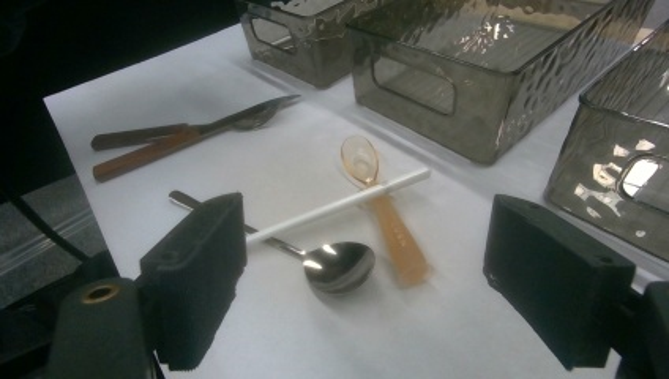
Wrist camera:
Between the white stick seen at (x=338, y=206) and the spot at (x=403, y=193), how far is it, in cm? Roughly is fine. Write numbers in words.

Five centimetres.

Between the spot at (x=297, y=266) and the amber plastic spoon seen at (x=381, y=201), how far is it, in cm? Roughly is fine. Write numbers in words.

Seven centimetres.

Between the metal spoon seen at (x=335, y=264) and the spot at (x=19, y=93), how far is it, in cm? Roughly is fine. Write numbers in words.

One hundred thirty-one centimetres.

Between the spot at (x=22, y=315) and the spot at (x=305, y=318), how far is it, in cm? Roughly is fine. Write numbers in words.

Twenty-eight centimetres.

